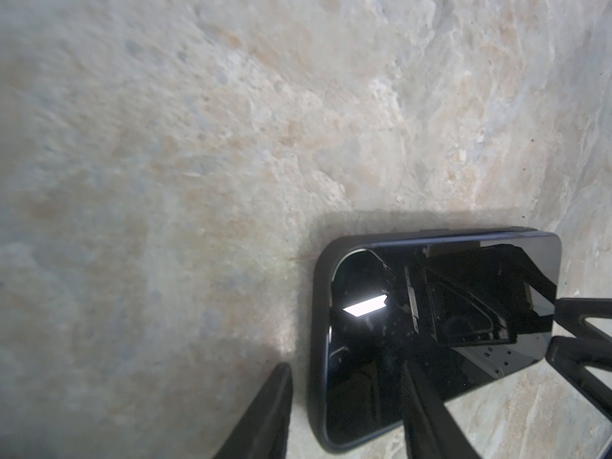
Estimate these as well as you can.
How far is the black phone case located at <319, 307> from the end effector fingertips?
Approximately 0.024 m.
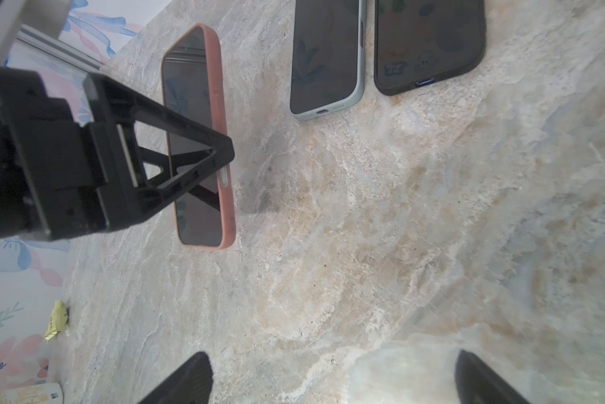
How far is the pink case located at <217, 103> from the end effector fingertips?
Approximately 0.172 m.
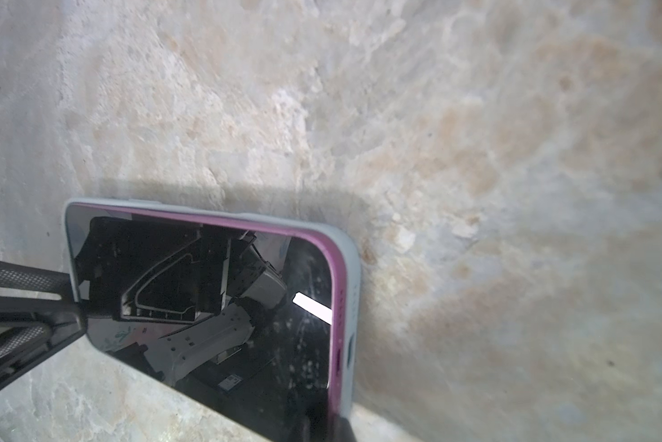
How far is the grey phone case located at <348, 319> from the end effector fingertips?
Approximately 0.035 m.
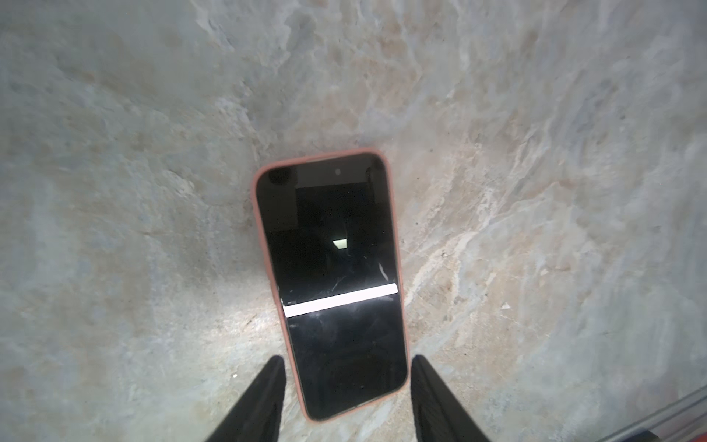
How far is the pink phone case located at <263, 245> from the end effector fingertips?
Approximately 0.068 m.
